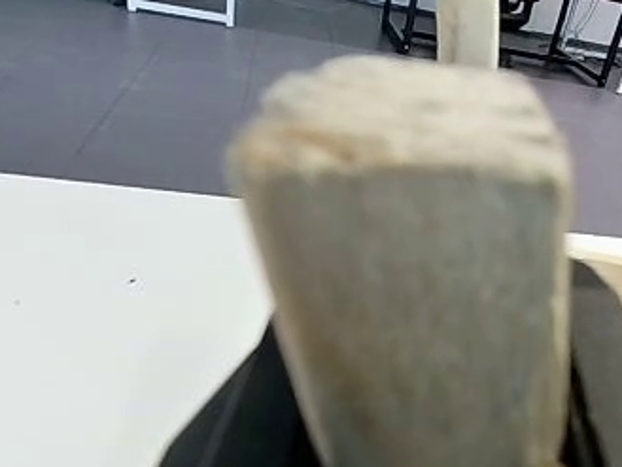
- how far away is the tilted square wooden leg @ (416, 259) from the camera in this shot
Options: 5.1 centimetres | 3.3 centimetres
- 5.1 centimetres
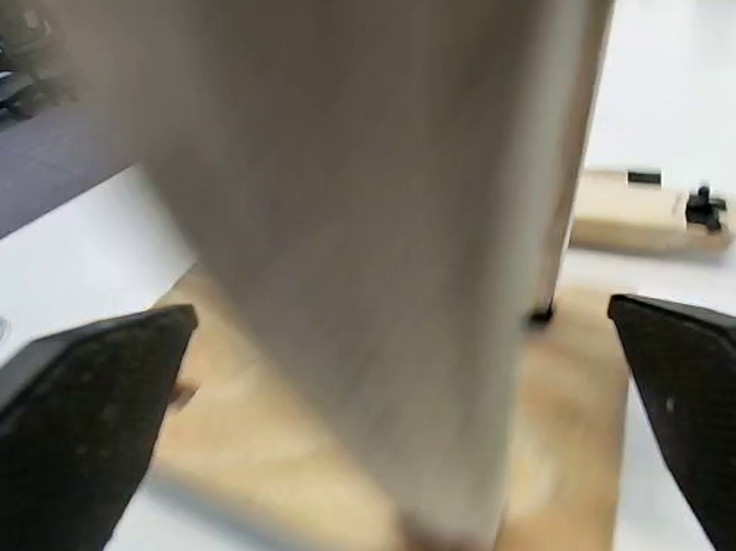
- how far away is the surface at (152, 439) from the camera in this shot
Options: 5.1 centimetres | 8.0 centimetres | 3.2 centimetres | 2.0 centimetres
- 8.0 centimetres
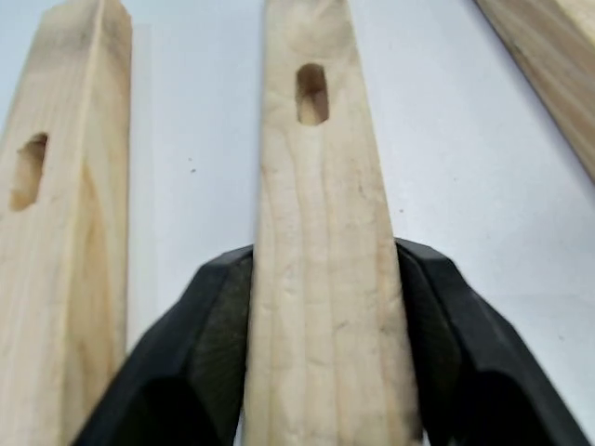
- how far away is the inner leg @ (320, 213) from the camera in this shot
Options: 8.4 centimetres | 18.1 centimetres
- 8.4 centimetres
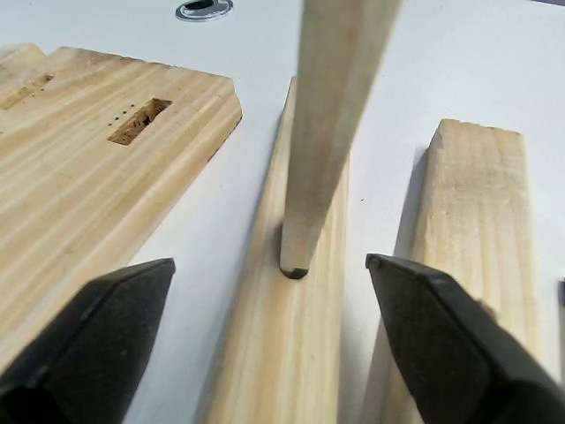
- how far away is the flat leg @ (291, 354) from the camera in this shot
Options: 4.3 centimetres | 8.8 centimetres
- 8.8 centimetres
